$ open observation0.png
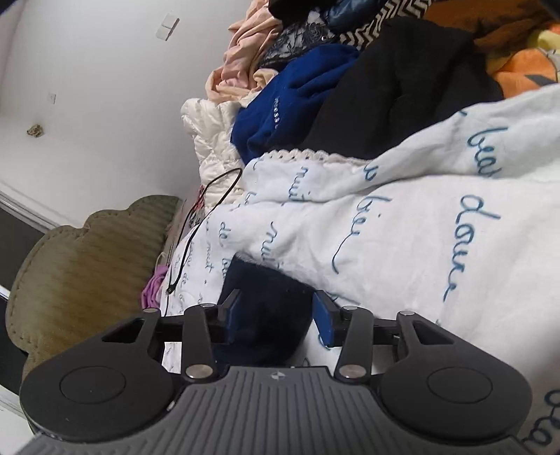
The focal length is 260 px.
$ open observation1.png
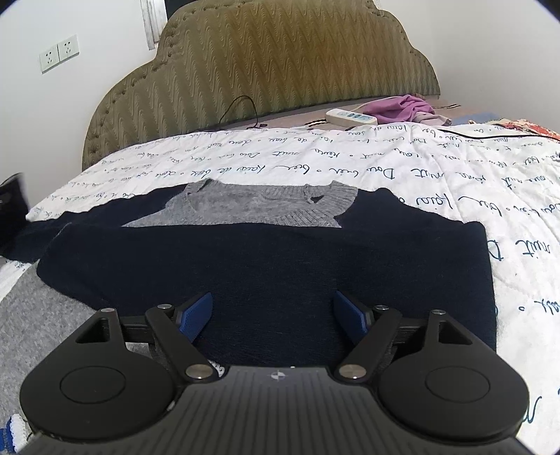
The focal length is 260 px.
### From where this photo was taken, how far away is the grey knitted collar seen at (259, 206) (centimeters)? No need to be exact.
24

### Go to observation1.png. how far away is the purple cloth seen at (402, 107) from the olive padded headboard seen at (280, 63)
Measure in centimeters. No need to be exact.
53

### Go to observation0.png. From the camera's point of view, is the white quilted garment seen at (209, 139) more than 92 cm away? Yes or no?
No

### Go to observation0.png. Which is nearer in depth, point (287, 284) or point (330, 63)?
point (287, 284)

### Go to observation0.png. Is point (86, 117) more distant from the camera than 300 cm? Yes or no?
No

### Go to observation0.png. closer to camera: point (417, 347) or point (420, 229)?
point (417, 347)

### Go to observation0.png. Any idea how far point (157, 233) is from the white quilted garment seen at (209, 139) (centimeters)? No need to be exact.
129

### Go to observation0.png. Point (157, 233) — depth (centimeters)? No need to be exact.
151

